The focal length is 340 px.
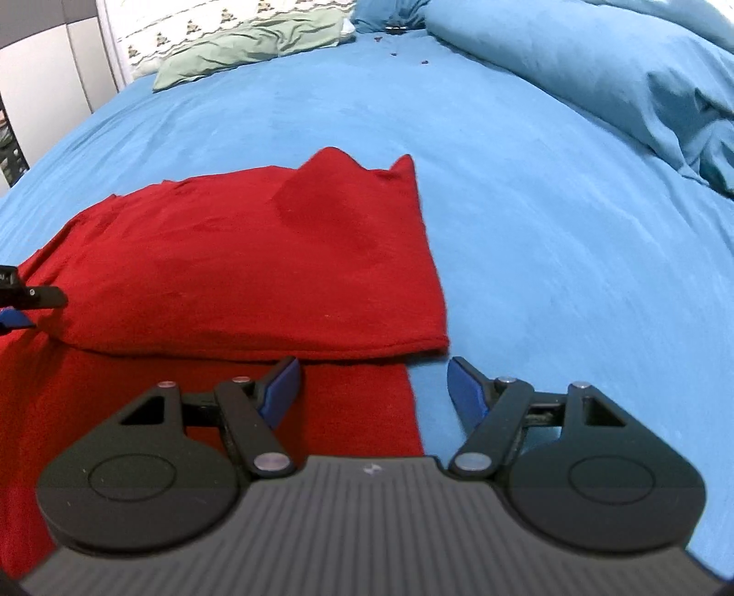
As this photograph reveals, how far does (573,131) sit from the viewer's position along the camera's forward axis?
295mm

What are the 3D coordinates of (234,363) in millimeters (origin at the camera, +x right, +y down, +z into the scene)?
(-57, 30, 133)

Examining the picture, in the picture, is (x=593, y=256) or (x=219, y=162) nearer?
(x=593, y=256)

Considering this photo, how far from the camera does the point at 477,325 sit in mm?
149

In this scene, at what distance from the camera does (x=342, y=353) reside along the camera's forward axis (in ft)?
0.423

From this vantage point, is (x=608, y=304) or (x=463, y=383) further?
(x=608, y=304)

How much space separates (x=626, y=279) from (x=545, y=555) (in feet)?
0.594

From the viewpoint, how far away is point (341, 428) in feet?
0.374

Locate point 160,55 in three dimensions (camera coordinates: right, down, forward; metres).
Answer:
(-0.858, -0.957, 0.940)

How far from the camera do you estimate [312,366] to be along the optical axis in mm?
130

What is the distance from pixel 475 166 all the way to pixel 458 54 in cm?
58.3

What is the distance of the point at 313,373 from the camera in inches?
5.05

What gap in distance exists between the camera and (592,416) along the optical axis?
0.076 metres

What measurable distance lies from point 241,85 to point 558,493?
79.6cm

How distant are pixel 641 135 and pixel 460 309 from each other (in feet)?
1.112

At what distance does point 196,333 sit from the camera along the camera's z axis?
13.4 centimetres

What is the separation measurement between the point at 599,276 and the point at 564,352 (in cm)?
6.3

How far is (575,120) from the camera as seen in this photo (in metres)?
0.317

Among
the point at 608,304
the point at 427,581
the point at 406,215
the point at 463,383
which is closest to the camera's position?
the point at 427,581

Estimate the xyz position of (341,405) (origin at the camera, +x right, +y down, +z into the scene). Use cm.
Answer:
(-1.1, 4.2, 11.9)

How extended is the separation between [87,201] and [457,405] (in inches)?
17.51

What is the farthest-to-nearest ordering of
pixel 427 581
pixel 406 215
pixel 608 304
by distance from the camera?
pixel 406 215 > pixel 608 304 > pixel 427 581

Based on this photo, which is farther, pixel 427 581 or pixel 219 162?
pixel 219 162
